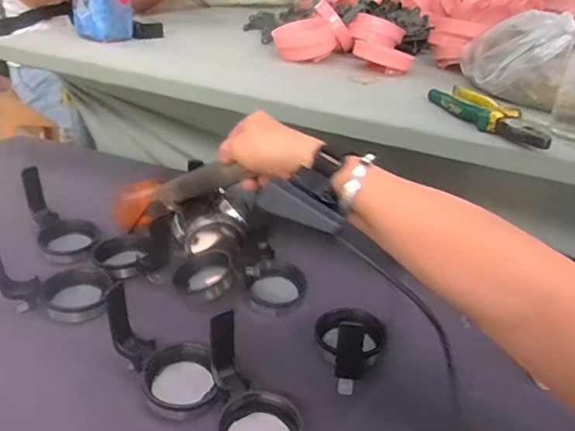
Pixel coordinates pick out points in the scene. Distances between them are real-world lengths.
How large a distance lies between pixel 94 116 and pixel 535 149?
2.405ft

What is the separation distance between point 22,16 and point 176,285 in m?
0.889

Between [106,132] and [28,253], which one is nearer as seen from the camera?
[28,253]

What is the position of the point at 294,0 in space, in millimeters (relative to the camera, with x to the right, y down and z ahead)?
(19, -568, 1320)

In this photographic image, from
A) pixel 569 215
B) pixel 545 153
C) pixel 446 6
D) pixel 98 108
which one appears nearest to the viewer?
pixel 545 153

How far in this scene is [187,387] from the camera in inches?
17.92

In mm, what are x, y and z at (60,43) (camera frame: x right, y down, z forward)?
(-336, -255, 738)

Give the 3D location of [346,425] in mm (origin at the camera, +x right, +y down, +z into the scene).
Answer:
(49, 177, 421)

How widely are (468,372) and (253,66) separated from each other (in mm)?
546

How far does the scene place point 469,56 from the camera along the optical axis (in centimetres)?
75.6

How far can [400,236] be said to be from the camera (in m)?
0.378

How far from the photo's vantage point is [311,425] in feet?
1.381

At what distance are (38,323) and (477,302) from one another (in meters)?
0.420

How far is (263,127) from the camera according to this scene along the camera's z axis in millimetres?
452

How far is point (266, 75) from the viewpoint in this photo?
2.441 ft

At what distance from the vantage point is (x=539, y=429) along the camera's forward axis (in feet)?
1.359

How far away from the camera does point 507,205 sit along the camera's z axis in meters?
0.640

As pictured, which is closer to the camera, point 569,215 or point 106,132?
point 569,215

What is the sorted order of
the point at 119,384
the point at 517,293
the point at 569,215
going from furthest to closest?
the point at 569,215 → the point at 119,384 → the point at 517,293

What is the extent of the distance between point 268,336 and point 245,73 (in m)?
0.428

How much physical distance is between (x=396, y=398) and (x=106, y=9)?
2.337 ft

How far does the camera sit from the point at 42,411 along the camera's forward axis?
0.430 m

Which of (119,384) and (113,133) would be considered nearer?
(119,384)
